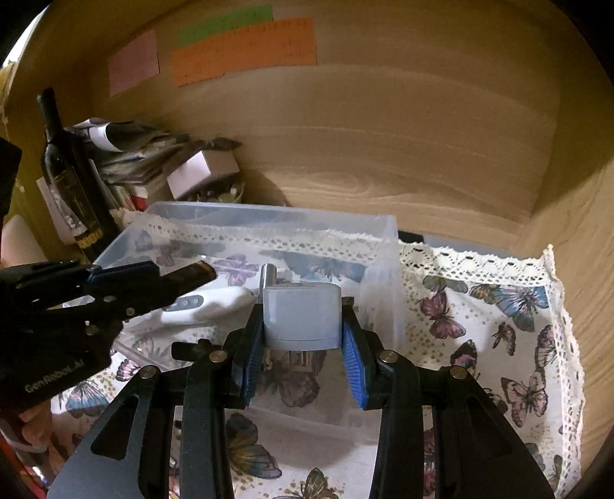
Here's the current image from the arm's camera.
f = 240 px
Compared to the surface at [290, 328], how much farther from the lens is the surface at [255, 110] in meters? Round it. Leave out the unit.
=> 0.15
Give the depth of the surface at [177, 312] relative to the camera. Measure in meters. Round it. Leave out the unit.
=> 0.18
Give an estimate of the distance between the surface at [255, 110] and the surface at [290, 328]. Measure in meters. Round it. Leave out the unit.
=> 0.27
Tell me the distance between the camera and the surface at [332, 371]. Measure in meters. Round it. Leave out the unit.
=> 0.16
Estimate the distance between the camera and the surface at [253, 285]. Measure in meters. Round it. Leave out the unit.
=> 0.23
